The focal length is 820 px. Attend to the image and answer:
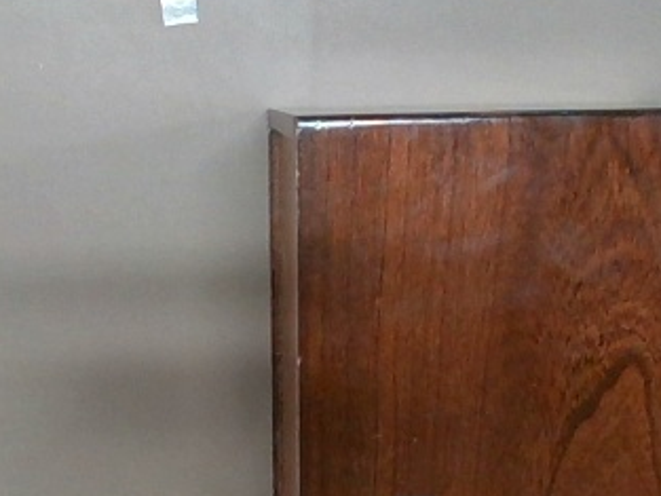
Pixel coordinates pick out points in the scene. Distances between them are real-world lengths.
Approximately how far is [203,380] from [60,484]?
135 mm

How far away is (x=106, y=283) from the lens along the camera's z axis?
0.574 meters

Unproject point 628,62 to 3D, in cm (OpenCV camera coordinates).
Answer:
(20.5, -13.1, 60.3)

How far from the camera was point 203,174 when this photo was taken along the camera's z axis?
22.49 inches

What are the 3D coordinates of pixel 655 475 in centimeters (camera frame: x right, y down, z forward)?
(15.4, 10.9, 42.4)

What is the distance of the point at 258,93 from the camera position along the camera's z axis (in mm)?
567

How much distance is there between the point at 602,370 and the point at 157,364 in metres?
0.311

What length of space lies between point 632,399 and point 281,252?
0.633 ft

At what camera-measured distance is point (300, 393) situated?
390 millimetres

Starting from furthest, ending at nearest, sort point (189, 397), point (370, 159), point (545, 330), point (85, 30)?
1. point (189, 397)
2. point (85, 30)
3. point (545, 330)
4. point (370, 159)

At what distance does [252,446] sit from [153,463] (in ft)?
0.246

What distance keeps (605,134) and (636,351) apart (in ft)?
0.341

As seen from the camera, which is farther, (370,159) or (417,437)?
(417,437)

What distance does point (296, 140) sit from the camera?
37.0 centimetres

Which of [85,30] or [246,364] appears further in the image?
[246,364]

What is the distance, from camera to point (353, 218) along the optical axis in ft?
1.241

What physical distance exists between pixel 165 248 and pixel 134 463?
16.5 centimetres

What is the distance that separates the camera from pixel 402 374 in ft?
1.296

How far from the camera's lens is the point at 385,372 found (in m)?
0.394

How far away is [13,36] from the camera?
1.751 feet

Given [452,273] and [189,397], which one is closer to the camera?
[452,273]

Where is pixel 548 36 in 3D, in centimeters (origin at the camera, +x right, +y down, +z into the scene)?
(14.9, -14.7, 59.2)

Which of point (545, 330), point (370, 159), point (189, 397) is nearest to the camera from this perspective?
point (370, 159)
